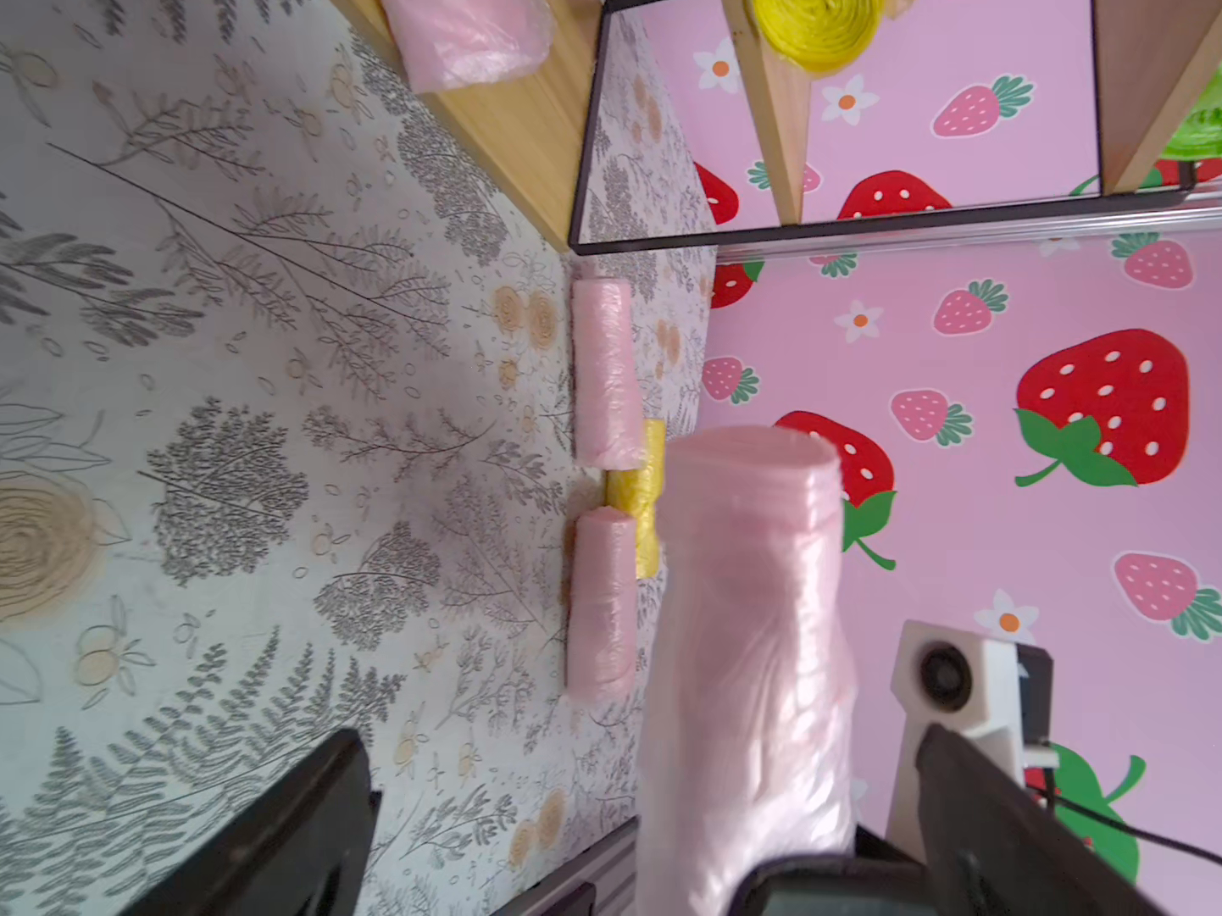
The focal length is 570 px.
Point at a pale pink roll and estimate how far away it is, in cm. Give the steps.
Pixel: (604, 532)
Edges: (571, 605), (637, 607)
Size in the image = √((637 − 571)² + (607 − 605)²) = 66 px
Real size ≈ 5.2 cm
Distance from the camera = focal length × real size ÷ size in the image = 570 × 5.2 ÷ 66 = 44.9 cm
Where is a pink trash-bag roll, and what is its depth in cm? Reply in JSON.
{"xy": [469, 13], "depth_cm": 24.3}
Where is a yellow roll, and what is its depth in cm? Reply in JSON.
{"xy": [633, 486], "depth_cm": 48.6}
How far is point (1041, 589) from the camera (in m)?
0.607
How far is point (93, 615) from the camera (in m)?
0.177
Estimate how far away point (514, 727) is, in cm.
38.6
